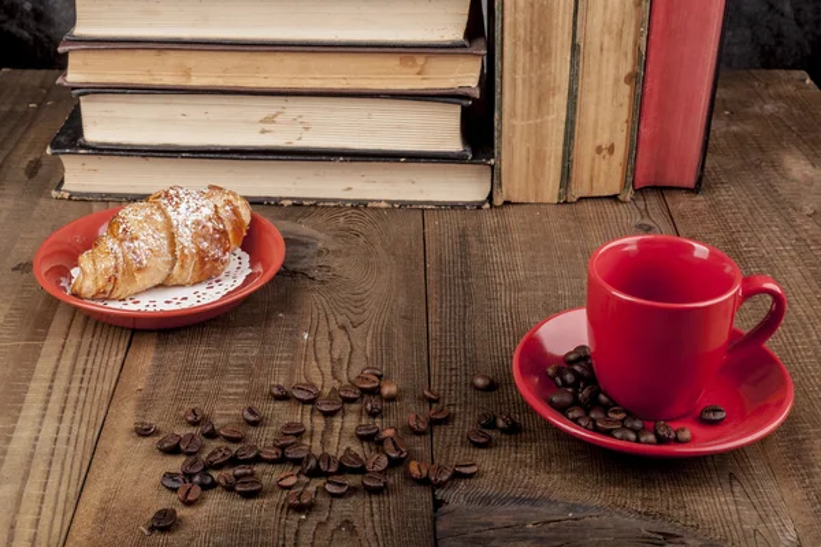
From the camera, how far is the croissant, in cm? 84.9
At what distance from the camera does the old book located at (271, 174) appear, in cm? 96.2
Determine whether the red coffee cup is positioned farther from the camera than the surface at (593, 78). No.
